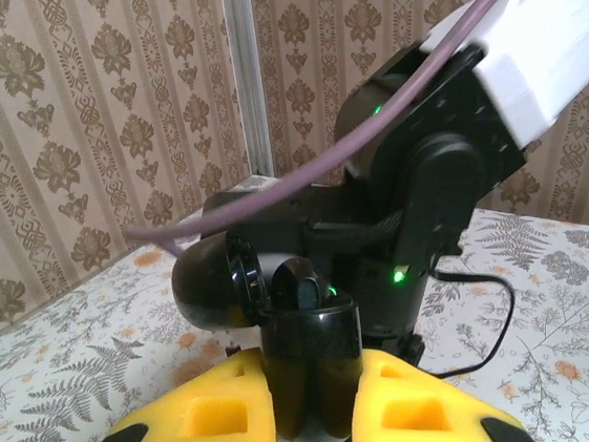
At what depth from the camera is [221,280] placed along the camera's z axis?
0.077 meters

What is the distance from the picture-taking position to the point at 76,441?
1.235 feet

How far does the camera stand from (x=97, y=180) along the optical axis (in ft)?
2.103

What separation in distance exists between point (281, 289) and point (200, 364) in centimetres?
40.2

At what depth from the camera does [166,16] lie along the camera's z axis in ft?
2.284

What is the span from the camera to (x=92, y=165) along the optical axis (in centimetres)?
63.0

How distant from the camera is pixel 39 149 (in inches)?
22.15

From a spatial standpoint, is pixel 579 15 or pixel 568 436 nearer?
pixel 579 15

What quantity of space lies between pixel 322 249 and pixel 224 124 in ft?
2.352

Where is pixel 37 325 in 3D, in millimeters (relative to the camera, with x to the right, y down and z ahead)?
(-330, 135, 528)

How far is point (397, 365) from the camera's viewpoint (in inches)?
3.11

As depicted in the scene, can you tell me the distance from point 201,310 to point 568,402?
1.340 ft

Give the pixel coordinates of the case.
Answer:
(308, 366)

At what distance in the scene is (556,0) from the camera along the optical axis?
6.41 inches

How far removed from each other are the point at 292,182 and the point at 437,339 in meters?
0.344

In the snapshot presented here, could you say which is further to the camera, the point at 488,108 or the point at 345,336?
the point at 488,108

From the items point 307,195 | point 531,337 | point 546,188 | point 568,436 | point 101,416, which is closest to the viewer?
point 307,195

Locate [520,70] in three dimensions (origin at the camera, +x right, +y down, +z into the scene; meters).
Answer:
(0.093, -0.062, 0.165)
